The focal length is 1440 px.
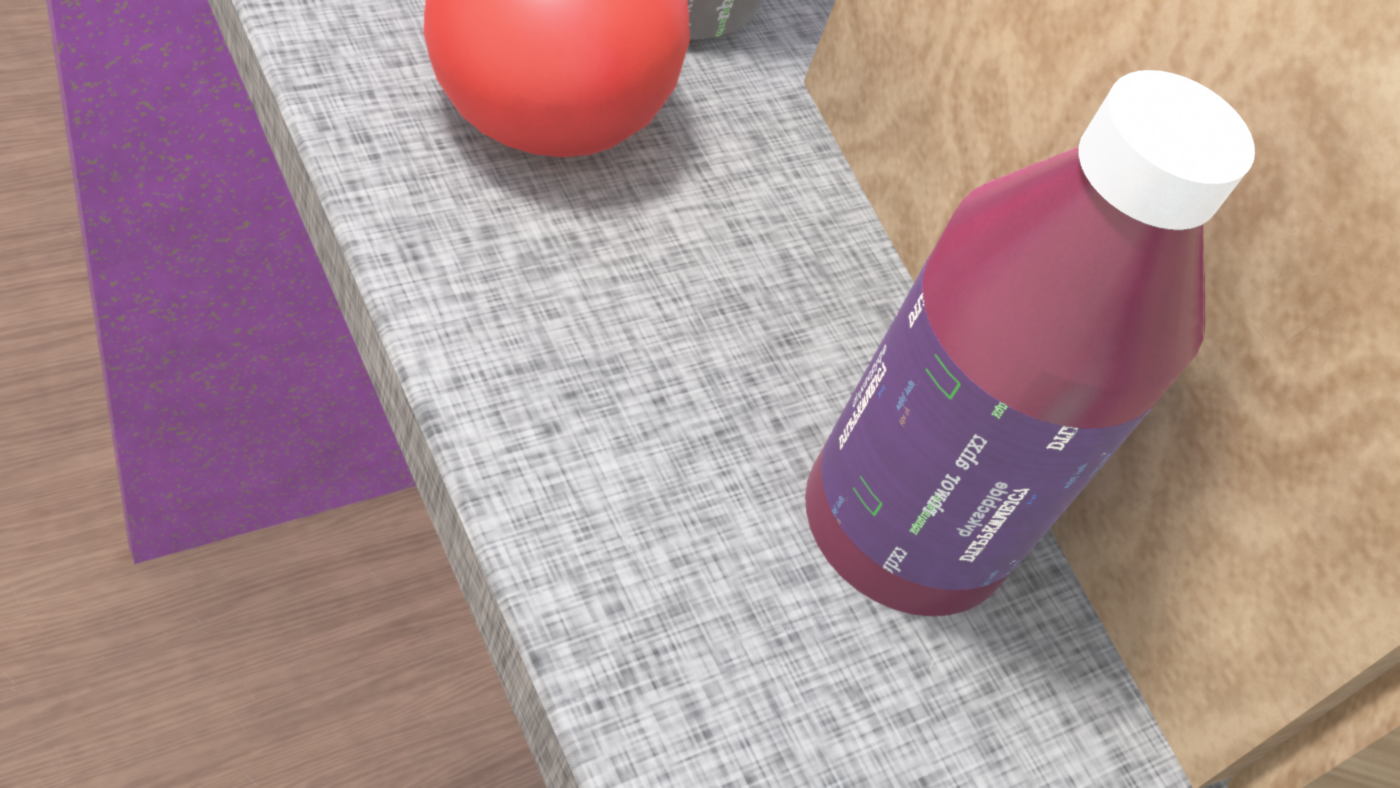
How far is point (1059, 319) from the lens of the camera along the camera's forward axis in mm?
290

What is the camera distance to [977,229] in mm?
303

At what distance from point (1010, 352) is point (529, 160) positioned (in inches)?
7.57

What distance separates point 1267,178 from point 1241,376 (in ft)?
0.149

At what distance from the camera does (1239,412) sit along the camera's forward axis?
0.329 m

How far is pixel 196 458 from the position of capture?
1.224 m

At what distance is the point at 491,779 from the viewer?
4.196 feet

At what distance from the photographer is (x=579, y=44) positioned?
15.23 inches

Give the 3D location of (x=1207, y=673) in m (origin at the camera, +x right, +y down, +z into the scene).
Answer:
(0.124, 0.068, 0.353)

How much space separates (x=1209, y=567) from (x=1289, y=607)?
2.5 cm

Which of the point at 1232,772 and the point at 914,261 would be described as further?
the point at 914,261

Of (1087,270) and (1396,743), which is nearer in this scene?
(1087,270)

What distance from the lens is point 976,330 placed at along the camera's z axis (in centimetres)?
29.9

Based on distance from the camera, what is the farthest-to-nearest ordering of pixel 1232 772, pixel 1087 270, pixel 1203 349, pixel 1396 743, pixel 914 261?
pixel 914 261, pixel 1232 772, pixel 1203 349, pixel 1396 743, pixel 1087 270

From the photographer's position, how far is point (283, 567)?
134.9 centimetres

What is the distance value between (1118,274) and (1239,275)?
0.176 ft

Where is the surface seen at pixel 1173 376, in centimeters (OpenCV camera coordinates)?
(9.9, -0.4, 30.1)

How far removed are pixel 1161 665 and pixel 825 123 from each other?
208mm

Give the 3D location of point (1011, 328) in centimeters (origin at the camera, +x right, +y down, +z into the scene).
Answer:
(6.4, -1.3, 29.4)

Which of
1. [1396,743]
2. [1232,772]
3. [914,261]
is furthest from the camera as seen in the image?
[914,261]

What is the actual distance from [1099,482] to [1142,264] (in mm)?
108

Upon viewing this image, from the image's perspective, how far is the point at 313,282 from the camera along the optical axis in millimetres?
1105
